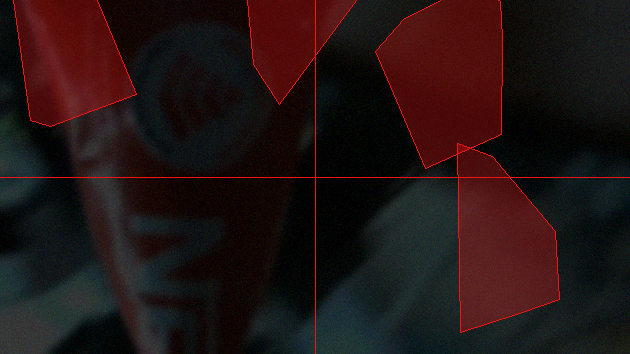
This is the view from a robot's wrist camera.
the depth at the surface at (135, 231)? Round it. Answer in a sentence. The z-distance from the camera to the surface at (135, 231) is 8 centimetres.
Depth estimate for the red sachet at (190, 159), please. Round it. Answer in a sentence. The range from the camera to the red sachet at (190, 159) is 7 centimetres.
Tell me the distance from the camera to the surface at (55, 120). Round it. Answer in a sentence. Measured from the camera, the surface at (55, 120) is 32 centimetres away.
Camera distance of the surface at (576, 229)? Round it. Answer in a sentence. Along the camera's viewing axis, the surface at (576, 229) is 52 centimetres out.
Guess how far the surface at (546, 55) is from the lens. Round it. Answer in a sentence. The surface at (546, 55) is at a depth of 38 centimetres.
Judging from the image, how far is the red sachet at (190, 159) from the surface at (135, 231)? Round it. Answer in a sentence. Measured point to point, the red sachet at (190, 159) and the surface at (135, 231) are 1 centimetre apart.
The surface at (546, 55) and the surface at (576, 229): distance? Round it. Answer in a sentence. The surface at (576, 229) lies at a distance from the surface at (546, 55) of about 18 centimetres.
